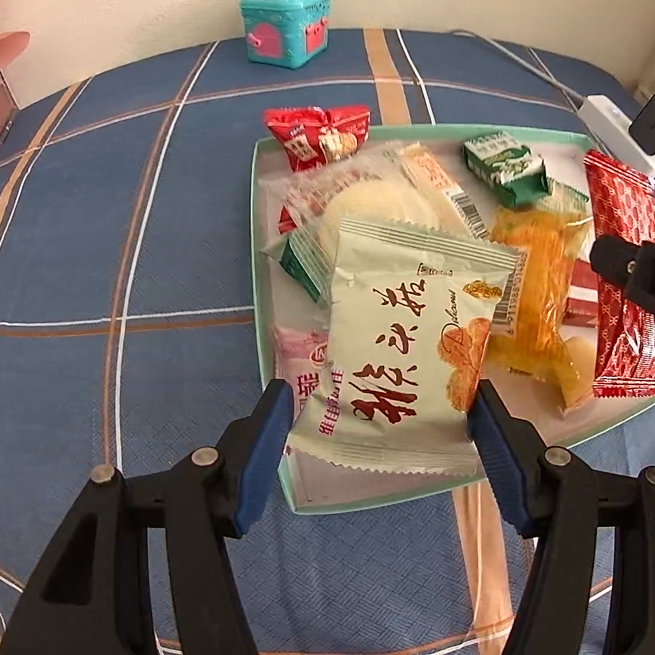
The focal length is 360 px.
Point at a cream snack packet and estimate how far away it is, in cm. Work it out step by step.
Location: (415, 295)
Edges: (329, 336), (480, 365)
Size in pixels = sqrt((480 - 329)^2 + (365 - 336)^2) = 154 px
Physical size ≈ 4.8 cm
Depth = focal length * physical size / size in pixels = 360 * 4.8 / 154 = 11.2 cm
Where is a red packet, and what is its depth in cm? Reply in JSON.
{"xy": [631, 337], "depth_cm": 13.0}
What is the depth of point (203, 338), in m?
0.195
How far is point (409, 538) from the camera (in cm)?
15.8
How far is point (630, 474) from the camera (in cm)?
17.7
